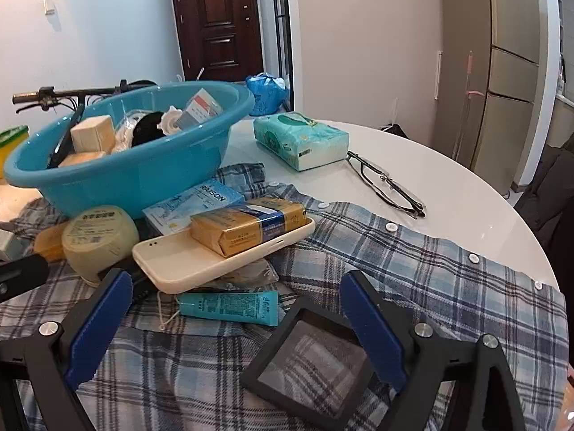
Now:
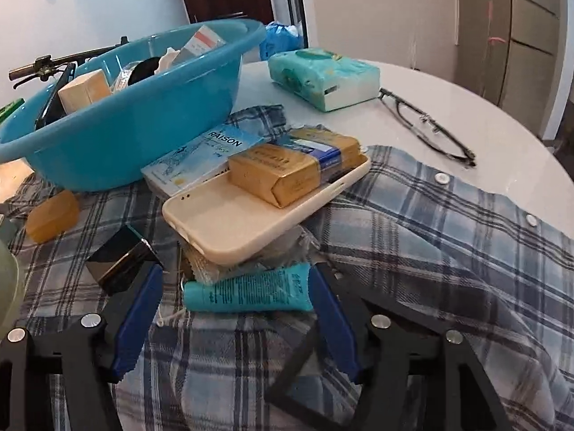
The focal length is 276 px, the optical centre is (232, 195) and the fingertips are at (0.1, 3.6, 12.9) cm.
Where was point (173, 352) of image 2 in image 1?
[168, 352]
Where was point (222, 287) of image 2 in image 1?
[208, 300]
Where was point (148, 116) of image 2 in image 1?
[151, 170]
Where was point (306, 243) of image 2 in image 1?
[269, 274]
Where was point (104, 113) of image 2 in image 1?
[114, 165]
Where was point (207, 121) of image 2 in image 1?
[199, 174]
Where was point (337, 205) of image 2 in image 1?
[300, 248]
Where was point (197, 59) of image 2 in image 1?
[197, 127]
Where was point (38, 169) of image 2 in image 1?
[49, 199]
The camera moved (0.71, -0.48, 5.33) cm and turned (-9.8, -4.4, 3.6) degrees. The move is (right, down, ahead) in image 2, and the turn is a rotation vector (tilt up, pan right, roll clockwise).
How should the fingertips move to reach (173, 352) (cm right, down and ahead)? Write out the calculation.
Match in image 1: (168, 352)
Lens distortion: too large to triangulate
Estimated depth: about 13.1 cm
Right of the camera: about -3.2 cm
Down from the camera: about 8.6 cm
From the fingertips = (right, down, depth) - fingertips = (-3.2, 8.6, 13.1) - (0.1, 3.6, 12.9) = (-3.3, 5.0, 0.2) cm
Would the fingertips close on that exact spot? no
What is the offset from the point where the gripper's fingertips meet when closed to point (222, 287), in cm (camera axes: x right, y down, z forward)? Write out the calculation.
Match in image 1: (208, 300)
Lens distortion: too large to triangulate
Estimated depth: about 14.3 cm
Right of the camera: about -0.6 cm
Down from the camera: about 5.0 cm
From the fingertips = (right, down, depth) - fingertips = (-0.6, 5.0, 14.3) - (0.1, 3.6, 12.9) = (-0.7, 1.4, 1.4) cm
Would the fingertips close on that exact spot? maybe
